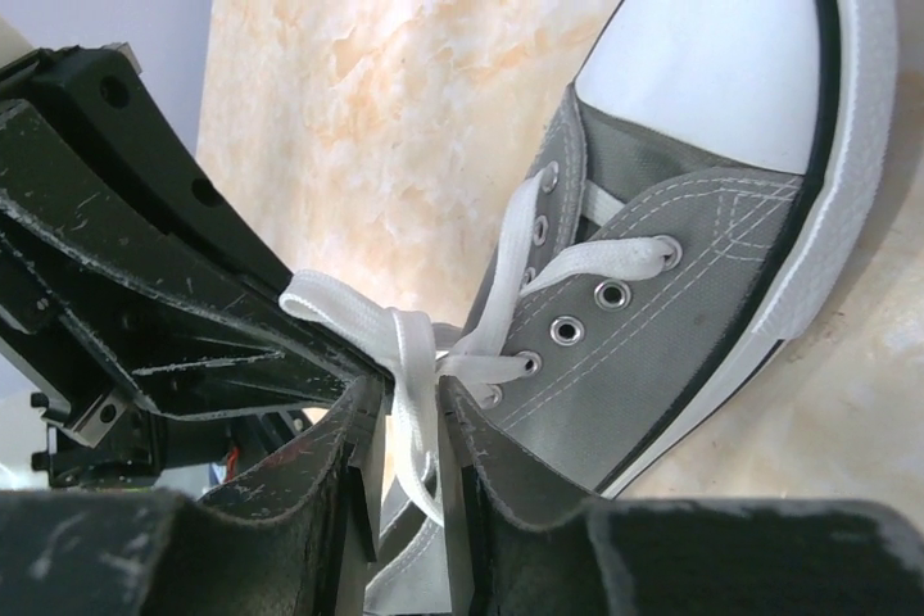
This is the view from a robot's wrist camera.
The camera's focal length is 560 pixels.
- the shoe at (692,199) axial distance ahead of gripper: 2.5 centimeters.
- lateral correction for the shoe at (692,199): Right: 6.9 centimeters.
